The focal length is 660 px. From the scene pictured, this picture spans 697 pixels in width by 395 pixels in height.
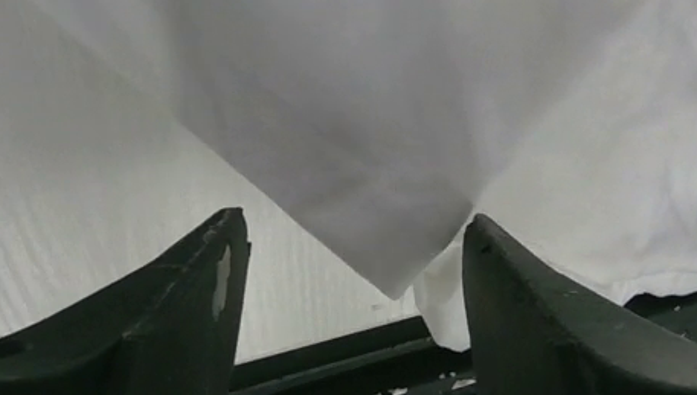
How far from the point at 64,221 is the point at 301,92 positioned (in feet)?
0.226

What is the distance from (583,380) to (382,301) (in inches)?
6.21

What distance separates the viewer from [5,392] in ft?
0.166

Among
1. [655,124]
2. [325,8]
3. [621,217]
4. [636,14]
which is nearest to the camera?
[325,8]

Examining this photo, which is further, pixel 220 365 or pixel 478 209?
pixel 478 209

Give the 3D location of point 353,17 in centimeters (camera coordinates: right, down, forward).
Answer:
(0.1, -4.2, 15.1)

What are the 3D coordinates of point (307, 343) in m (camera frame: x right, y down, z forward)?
(-0.014, 0.050, 0.230)

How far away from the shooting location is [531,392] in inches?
3.60

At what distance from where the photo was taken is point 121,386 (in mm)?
75

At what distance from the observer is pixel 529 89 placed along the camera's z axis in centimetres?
18.0

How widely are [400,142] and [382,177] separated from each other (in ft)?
0.036

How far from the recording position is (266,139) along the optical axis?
0.543 feet

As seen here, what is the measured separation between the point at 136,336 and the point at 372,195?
0.352ft

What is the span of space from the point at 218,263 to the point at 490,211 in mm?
108

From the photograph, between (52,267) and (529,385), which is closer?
(529,385)

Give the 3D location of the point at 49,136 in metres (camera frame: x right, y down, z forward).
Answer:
(-0.069, -0.014, 0.152)

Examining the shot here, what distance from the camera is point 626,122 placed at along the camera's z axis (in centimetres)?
19.7

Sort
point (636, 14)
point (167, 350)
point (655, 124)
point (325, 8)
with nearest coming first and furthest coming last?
1. point (167, 350)
2. point (325, 8)
3. point (636, 14)
4. point (655, 124)

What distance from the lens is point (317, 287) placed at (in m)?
0.213

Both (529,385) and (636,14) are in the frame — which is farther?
(636,14)

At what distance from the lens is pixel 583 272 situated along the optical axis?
9.11 inches

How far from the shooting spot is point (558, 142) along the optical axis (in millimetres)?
196

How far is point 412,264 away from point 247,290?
0.172 ft
